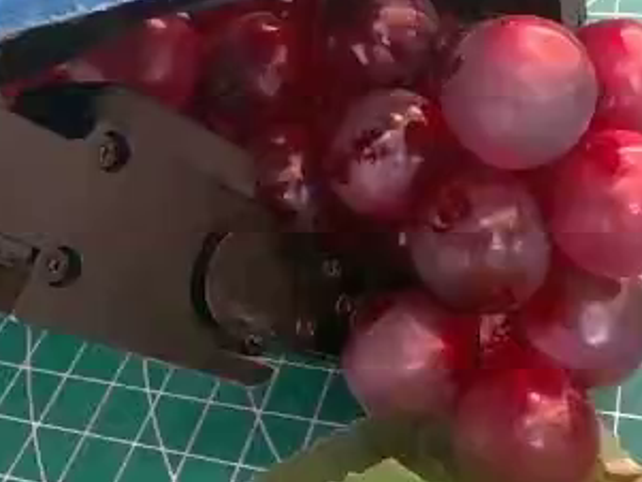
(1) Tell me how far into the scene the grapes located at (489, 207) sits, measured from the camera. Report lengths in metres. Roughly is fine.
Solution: Roughly 0.10 m.
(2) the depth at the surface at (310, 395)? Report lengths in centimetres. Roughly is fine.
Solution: Roughly 14 cm.
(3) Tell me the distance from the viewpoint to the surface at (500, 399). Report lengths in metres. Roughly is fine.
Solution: Roughly 0.10 m.
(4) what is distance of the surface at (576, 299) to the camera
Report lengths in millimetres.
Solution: Roughly 101 mm.
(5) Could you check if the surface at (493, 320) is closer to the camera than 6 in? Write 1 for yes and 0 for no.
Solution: 1
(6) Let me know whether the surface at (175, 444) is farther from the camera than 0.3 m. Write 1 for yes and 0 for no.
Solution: 0
